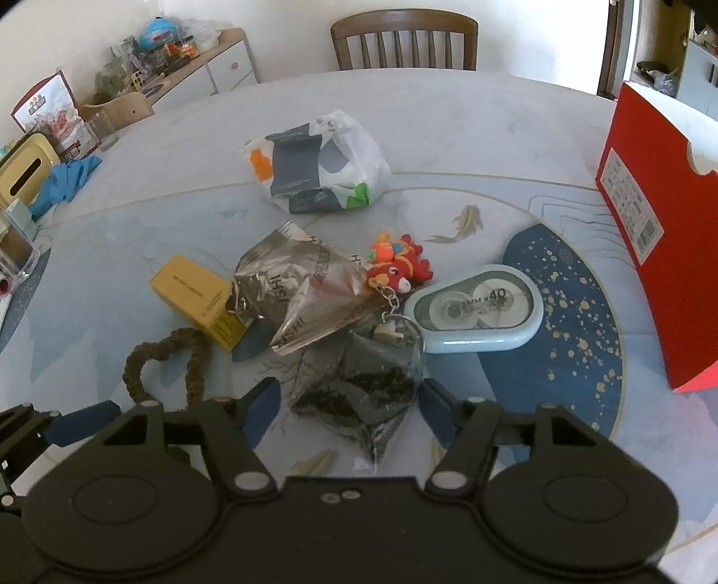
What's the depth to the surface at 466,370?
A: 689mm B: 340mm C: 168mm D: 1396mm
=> C
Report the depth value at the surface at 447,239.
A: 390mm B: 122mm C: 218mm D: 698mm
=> C
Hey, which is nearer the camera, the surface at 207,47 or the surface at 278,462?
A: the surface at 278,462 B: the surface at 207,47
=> A
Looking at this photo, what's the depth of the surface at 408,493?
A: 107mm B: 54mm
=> B
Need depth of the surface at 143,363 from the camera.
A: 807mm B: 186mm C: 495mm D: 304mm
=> B
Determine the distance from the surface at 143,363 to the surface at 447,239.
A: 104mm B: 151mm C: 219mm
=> C
